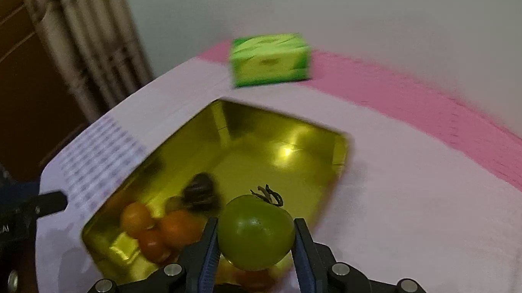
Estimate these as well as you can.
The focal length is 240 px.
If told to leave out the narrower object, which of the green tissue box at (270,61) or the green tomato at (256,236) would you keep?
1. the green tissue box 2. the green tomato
1. the green tissue box
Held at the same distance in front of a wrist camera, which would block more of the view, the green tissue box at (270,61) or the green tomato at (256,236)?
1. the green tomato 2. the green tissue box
2. the green tissue box
